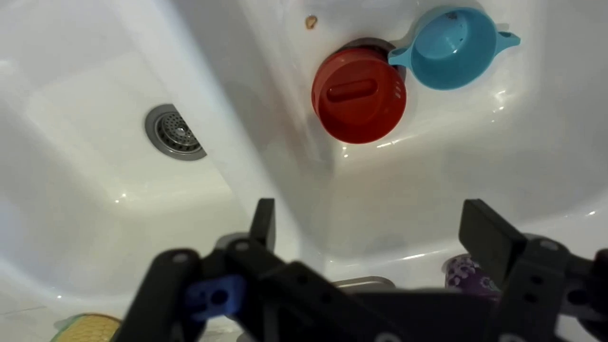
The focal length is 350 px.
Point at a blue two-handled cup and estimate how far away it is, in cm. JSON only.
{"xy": [453, 47], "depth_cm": 45.1}
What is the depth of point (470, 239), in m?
0.15
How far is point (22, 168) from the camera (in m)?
0.54
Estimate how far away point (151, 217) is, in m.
0.66
